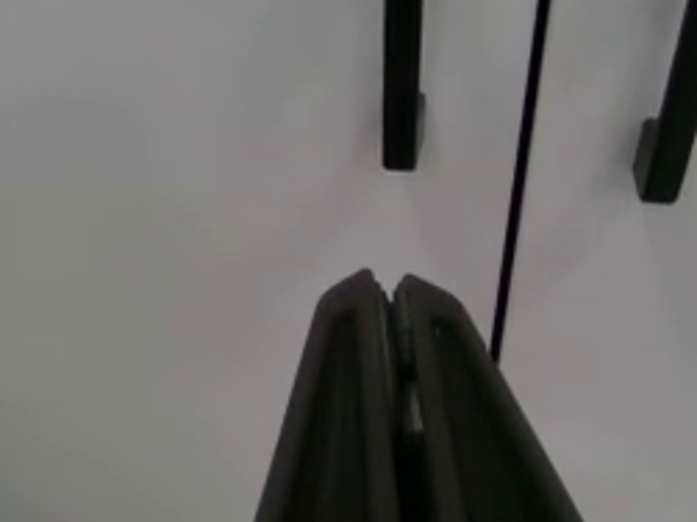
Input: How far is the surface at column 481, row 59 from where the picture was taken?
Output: Estimated at 29 cm.
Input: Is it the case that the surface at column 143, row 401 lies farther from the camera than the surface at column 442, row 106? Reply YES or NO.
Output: YES
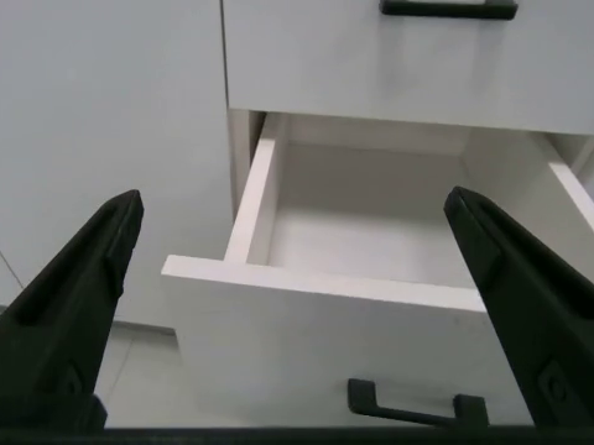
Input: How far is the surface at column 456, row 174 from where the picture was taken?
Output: Estimated at 63 cm.
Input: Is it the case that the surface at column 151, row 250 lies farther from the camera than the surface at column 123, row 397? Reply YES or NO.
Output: NO
